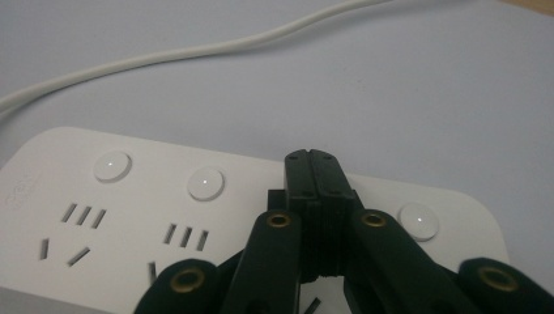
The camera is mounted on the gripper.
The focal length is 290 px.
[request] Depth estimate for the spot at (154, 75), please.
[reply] approximately 20.2 cm
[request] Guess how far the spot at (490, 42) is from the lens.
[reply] approximately 22.2 cm
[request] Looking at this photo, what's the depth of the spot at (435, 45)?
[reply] approximately 22.1 cm
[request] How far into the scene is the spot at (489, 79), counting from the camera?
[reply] approximately 19.9 cm
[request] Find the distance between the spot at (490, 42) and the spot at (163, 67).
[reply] approximately 25.2 cm
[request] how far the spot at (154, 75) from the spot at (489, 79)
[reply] approximately 23.7 cm
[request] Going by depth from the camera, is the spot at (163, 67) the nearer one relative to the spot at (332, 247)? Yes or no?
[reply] no
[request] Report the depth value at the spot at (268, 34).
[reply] approximately 21.1 cm
